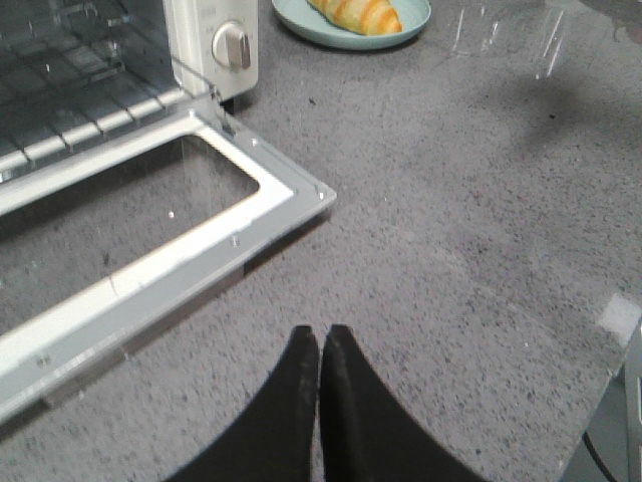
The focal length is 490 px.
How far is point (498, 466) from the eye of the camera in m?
0.262

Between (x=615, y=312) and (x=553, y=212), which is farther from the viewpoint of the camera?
(x=553, y=212)

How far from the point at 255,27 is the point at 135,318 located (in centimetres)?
25.6

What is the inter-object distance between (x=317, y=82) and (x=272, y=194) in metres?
0.216

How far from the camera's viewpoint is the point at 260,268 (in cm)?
34.4

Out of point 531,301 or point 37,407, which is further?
point 531,301

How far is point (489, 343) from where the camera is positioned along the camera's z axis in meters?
0.313

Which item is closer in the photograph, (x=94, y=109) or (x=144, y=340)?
(x=144, y=340)

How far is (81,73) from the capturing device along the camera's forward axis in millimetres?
449

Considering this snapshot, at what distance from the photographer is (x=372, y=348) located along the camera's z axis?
0.305 meters

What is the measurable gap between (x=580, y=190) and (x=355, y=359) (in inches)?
15.52

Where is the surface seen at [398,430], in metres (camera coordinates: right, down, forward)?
(0.011, 0.030, 0.072)

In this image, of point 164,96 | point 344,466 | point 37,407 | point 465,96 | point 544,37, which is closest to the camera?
point 344,466

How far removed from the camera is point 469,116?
49.3 centimetres

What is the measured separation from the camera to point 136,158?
408mm

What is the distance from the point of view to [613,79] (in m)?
0.558

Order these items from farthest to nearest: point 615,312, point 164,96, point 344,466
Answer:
point 164,96 > point 615,312 > point 344,466

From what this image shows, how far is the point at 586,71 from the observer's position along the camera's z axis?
0.568 meters

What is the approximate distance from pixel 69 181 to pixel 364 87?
30.2 centimetres

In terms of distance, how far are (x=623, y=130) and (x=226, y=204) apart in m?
0.392

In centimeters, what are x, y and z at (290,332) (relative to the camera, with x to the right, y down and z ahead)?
(-1.9, 7.0, 30.8)

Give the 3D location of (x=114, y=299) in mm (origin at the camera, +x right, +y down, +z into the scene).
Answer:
(-117, 44, 282)

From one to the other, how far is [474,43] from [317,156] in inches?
11.65
